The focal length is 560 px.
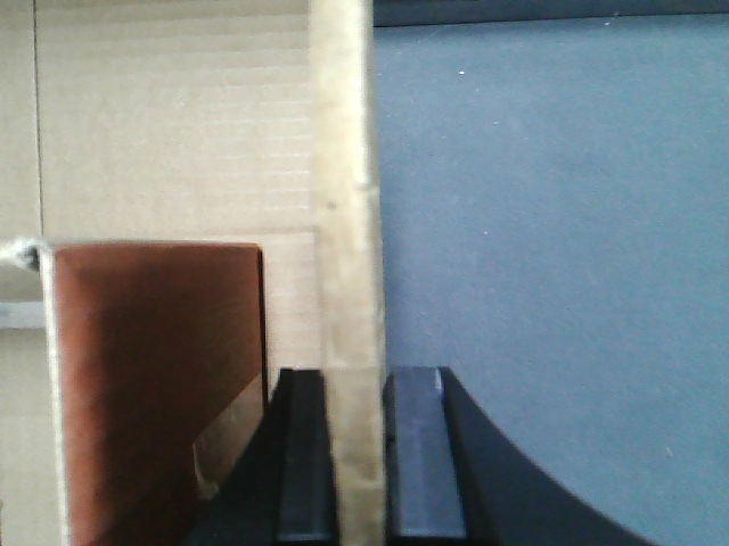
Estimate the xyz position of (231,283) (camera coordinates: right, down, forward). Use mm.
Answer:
(-44, 9, 188)

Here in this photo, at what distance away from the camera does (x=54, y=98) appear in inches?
10.92

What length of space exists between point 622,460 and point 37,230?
466mm

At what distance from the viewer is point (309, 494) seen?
7.6 centimetres

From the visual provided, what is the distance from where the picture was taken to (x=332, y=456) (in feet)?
0.28

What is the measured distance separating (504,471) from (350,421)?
2.3 cm

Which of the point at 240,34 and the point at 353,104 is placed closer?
the point at 353,104

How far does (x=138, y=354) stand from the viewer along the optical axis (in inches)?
4.92

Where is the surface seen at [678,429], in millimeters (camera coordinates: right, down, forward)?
(265, 147, 485)

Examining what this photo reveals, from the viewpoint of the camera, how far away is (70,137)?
0.912 feet

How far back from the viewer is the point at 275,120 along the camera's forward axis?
10.80 inches

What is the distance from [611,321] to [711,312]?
0.298 ft

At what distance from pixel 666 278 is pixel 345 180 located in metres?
0.55

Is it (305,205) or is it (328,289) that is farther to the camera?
(305,205)

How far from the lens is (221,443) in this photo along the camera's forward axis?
0.19 meters

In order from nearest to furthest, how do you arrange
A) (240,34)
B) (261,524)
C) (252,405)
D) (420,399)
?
(261,524) → (420,399) → (252,405) → (240,34)

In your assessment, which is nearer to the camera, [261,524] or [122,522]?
[261,524]

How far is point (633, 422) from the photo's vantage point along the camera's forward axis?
1.613 ft

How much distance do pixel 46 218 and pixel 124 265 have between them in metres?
0.19

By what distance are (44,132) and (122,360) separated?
209 mm

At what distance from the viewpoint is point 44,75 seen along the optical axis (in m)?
0.28

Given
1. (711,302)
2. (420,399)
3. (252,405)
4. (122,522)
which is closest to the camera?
(420,399)

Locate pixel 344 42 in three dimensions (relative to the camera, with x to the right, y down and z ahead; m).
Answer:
(-0.003, -0.030, 0.079)
